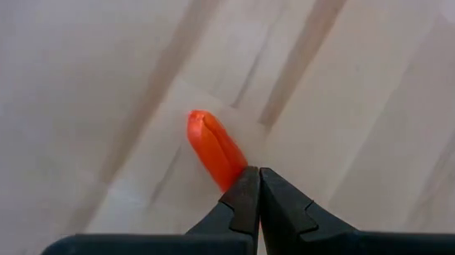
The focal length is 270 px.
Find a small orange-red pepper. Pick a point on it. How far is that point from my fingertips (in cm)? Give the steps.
Where the fingertips would meet: pixel (261, 181), depth ~ 11.0 cm
Small orange-red pepper: pixel (220, 156), depth ~ 9.6 cm
Ahead = object depth - fingertip depth = 9.6 - 11.0 = -1.4 cm
Right of the fingertips ~ -1.6 cm
Down from the fingertips ~ -1.1 cm
Distance = sqrt(ahead**2 + right**2 + down**2) = sqrt((-1.4)**2 + (-1.6)**2 + (-1.1)**2) = 2.4 cm
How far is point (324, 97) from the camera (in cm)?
10.8
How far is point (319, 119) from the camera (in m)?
0.109
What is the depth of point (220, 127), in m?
0.096
